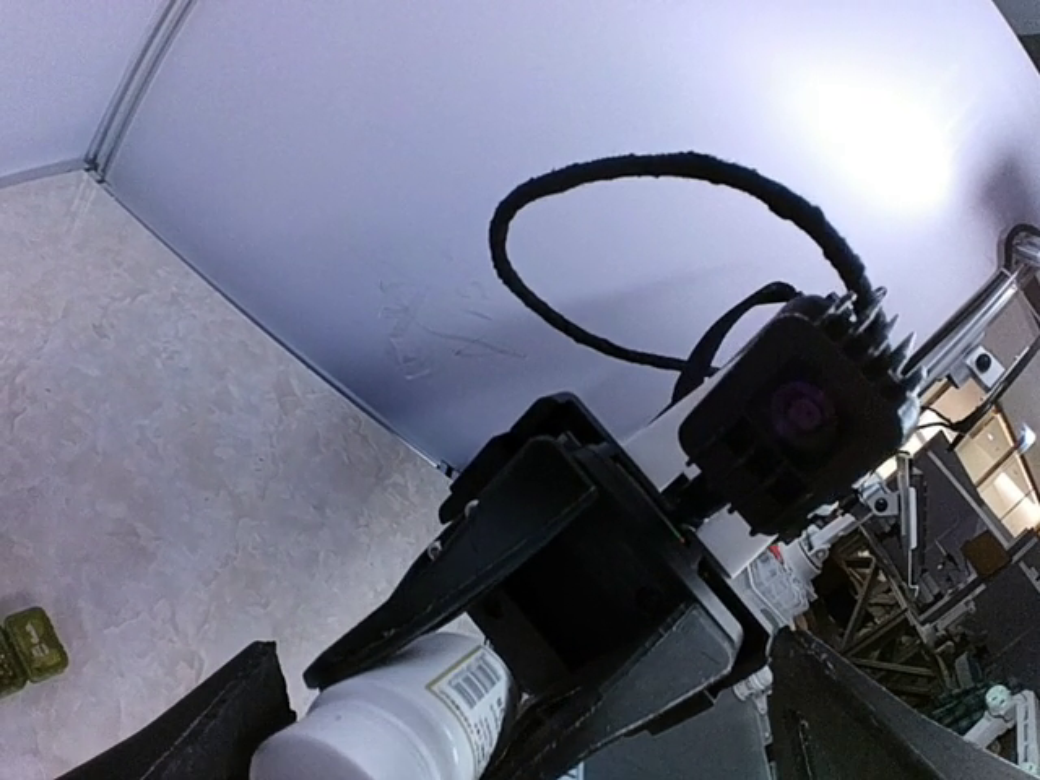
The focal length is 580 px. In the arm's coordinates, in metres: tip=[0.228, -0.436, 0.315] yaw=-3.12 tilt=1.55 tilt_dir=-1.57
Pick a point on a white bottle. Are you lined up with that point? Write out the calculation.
White bottle: pixel (424, 715)
Where the gripper would land, going straight down: (485, 702)
Gap right in the image ≈ -0.014 m
Gap up in the image ≈ -0.010 m
Image right, in the arm's axes = (cos(yaw), sin(yaw)) = (cos(-3.12), sin(-3.12)) = (-1.000, -0.022)
Image up, in the arm's axes = (-sin(yaw), cos(yaw)) = (0.022, -1.000)
Move = gap right × image right + gap up × image up = -0.014 × (-1.000, -0.022) + (-0.010) × (0.022, -1.000) = (0.014, 0.010) m
Target = tip + move = (0.228, -0.436) + (0.014, 0.010) = (0.242, -0.426) m
Length of the move = √(0.014² + 0.010²) = 0.017 m
Lined up (within 0.02 m)? 0.017 < 0.02, so yes
